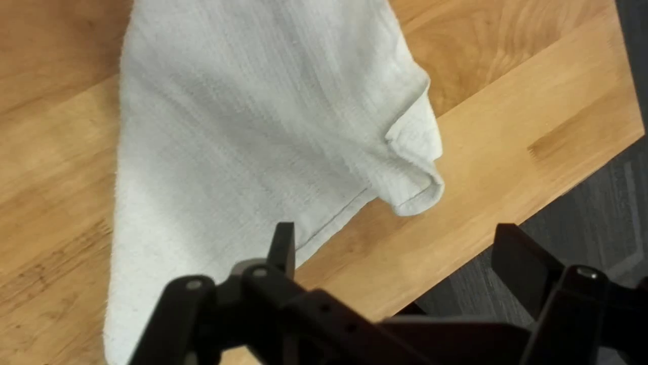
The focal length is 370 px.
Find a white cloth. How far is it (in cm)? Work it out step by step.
Location: (280, 131)
Opposite edges: (117, 182), (442, 182)
Apparent span = 442 - 117 = 325 px
Physical span ≈ 24.5 cm
Depth = focal length * physical span / apparent span = 370 * 24.5 / 325 = 27.9 cm
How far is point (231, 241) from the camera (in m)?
0.290
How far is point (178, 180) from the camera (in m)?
0.268
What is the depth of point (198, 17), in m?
0.256
